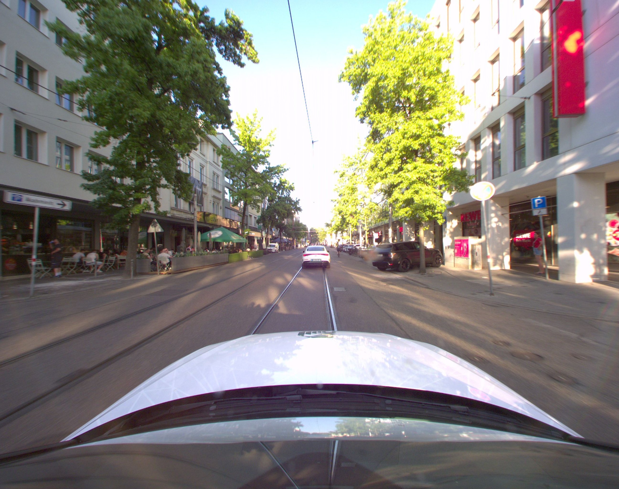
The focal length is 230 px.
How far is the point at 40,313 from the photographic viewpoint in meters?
5.47

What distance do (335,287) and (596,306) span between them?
6.63m

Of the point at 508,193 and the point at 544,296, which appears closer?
the point at 544,296

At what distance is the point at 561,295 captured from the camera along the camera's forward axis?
6640 millimetres

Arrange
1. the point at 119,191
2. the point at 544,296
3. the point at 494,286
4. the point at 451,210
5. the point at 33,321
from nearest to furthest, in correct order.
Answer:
1. the point at 33,321
2. the point at 544,296
3. the point at 494,286
4. the point at 119,191
5. the point at 451,210

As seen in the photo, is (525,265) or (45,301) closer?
(45,301)

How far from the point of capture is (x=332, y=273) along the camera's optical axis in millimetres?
12103

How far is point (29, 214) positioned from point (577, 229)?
23.0m

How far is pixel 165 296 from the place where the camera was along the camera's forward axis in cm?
729

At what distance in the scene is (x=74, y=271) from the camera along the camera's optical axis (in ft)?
42.6

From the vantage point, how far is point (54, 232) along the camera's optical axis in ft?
39.7

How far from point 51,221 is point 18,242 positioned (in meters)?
2.44

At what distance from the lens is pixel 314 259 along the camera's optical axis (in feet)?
45.7

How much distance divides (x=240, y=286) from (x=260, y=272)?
444 centimetres

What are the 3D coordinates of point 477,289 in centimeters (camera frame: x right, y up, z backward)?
(559, -156, -792)

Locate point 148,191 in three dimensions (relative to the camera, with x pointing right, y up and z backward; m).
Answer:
(-8.21, 2.54, -11.50)

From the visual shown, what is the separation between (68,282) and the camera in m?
9.95

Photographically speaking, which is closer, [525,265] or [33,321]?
[33,321]

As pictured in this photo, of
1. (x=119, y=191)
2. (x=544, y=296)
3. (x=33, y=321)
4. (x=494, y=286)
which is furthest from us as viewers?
(x=119, y=191)

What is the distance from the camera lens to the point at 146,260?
41.5 feet

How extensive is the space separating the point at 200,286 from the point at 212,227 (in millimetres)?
17222

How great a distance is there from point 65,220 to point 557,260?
75.4ft

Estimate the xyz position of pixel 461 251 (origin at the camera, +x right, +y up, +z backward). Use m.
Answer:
(8.54, -0.48, -13.39)
